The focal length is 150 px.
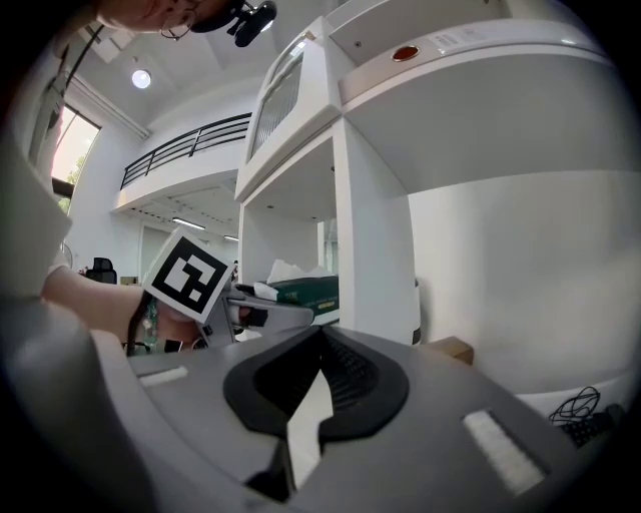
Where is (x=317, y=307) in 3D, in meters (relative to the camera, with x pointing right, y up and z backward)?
(-0.007, -0.079, -0.215)

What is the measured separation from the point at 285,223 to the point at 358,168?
0.938 feet

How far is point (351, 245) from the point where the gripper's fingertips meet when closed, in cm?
6.5

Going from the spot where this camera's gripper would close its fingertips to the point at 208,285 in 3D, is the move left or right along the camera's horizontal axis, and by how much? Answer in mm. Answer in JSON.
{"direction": "left", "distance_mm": 97}

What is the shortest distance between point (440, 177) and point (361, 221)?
22.8cm

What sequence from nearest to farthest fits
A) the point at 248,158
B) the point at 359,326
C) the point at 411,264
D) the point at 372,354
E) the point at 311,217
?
the point at 372,354 → the point at 359,326 → the point at 411,264 → the point at 248,158 → the point at 311,217

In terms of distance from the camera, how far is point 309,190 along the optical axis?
0.252m

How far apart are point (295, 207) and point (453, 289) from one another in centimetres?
92.1

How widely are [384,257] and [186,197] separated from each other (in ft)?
13.543

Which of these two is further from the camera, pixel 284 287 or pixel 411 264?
pixel 411 264

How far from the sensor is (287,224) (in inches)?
15.17

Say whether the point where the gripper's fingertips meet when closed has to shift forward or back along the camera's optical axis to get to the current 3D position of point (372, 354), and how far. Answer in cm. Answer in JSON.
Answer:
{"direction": "back", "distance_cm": 4.2}

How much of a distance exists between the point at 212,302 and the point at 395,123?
25.3 centimetres

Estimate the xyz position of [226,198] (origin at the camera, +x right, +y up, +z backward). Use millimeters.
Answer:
(-2093, 1191, -2888)

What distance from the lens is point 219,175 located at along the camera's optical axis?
181.4 centimetres

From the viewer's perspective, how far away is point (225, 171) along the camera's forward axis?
1744 mm

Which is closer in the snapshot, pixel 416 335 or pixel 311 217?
pixel 311 217

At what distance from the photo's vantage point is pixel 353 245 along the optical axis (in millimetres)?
110

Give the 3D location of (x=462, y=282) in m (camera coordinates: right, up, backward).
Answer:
(0.734, -0.152, -0.621)

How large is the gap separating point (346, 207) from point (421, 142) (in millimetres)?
146

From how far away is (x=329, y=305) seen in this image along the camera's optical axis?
23.0 centimetres

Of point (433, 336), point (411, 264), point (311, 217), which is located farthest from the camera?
point (433, 336)

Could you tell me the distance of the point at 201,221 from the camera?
3903 millimetres

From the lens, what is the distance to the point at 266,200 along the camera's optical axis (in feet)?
0.934

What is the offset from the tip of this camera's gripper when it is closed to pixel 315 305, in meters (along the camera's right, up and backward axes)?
(-0.003, -0.023, -0.107)

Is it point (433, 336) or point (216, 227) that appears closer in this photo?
point (433, 336)

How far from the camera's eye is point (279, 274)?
22.5 cm
